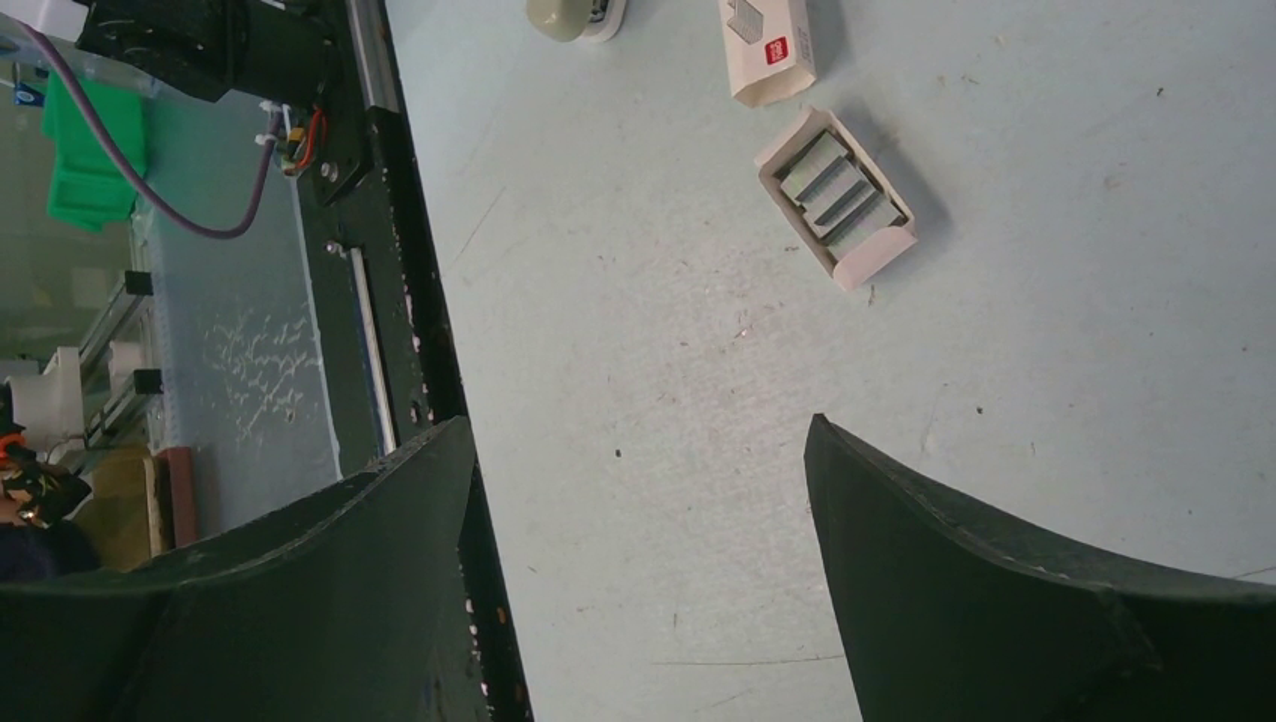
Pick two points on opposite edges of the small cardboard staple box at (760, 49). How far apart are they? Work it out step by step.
True size: about 3.1 cm
Opposite edges: (727, 54), (810, 43)
Size in the image = sqrt((810 - 727)^2 + (54 - 43)^2) = 84 px
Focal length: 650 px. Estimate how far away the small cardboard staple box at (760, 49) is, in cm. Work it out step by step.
Distance from the camera = focal length * true size / size in the image = 650 * 3.1 / 84 = 24.0 cm
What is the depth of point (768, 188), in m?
0.248
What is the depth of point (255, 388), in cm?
56.9
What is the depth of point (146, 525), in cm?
64.1
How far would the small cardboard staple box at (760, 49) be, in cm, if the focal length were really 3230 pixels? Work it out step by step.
Distance from the camera = focal length * true size / size in the image = 3230 * 3.1 / 84 = 119.2 cm
